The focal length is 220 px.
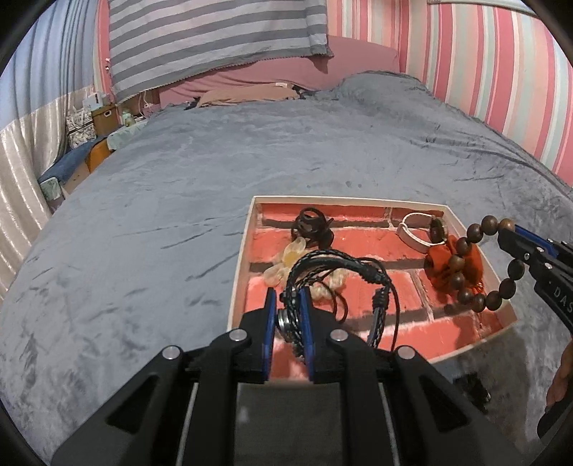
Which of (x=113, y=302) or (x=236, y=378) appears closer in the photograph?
(x=236, y=378)

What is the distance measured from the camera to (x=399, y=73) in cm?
122.6

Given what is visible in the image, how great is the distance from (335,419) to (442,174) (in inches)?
23.29

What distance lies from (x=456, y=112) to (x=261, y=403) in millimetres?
1488

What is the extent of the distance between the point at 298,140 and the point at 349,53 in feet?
4.729

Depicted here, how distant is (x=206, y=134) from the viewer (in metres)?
0.665

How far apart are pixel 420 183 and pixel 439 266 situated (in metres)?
0.290

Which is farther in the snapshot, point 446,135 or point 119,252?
point 446,135

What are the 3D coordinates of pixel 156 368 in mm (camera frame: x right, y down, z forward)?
(-41, 42, 52)

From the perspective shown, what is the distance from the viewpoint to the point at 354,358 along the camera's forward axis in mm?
61

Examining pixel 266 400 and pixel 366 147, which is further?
pixel 366 147

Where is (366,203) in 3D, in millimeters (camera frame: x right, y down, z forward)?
(119, -48, 315)

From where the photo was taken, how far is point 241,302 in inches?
7.95

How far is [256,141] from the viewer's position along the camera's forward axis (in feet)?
1.927

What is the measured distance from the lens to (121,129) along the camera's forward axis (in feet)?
4.040

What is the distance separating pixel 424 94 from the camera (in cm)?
104.6

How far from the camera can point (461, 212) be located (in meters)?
0.348

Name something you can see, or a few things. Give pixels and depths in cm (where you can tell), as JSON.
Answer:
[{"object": "black cord bracelet", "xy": [340, 272]}, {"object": "tray", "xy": [239, 272], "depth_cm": 20.7}]
